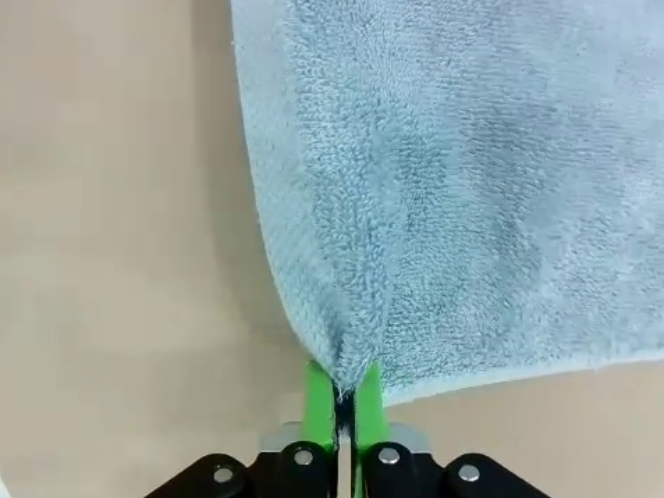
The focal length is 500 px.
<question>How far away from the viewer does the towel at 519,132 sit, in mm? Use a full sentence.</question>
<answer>The towel at 519,132 has a depth from the camera of 139 millimeters.</answer>
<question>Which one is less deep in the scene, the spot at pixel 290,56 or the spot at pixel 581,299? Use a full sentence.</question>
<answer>Measured from the camera, the closer of the spot at pixel 290,56 and the spot at pixel 581,299 is the spot at pixel 290,56.</answer>
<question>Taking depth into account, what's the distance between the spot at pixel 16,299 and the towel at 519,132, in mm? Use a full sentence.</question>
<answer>The segment joining the spot at pixel 16,299 and the towel at 519,132 has a length of 184 millimeters.</answer>
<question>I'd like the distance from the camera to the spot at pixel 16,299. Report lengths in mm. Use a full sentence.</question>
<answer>Along the camera's viewing axis, the spot at pixel 16,299 is 164 millimeters out.</answer>
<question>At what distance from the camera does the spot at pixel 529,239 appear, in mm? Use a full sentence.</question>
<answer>The z-distance from the camera to the spot at pixel 529,239 is 149 millimeters.</answer>
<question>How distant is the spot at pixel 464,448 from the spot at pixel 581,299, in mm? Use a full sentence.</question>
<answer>The distance of the spot at pixel 581,299 from the spot at pixel 464,448 is about 84 millimeters.</answer>
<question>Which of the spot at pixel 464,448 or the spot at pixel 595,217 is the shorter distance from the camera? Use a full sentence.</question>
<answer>Depth-wise, of the spot at pixel 464,448 and the spot at pixel 595,217, the nearer is the spot at pixel 595,217.</answer>
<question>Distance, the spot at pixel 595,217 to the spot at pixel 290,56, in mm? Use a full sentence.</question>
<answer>The distance separating the spot at pixel 595,217 and the spot at pixel 290,56 is roughly 106 millimeters.</answer>
